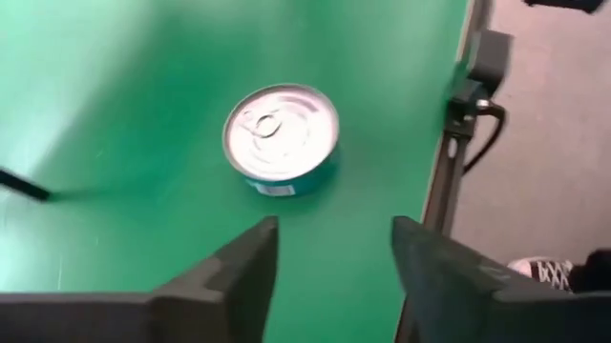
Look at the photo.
Can you estimate how far the spot at x=326, y=147 is from the spot at x=227, y=50?
A) 38 mm
B) 177 mm
C) 82 mm

B

Based on this photo, what's the distance between the spot at x=519, y=229 and the spot at x=458, y=282?
A) 1113 mm
B) 1734 mm
C) 2701 mm

A

What depth would a depth sensor at the camera report for the spot at x=209, y=68?
A) 519 mm
B) 305 mm
C) 881 mm

B

What distance is the spot at x=104, y=124 from the camera at?
A) 287 mm
B) 559 mm

A

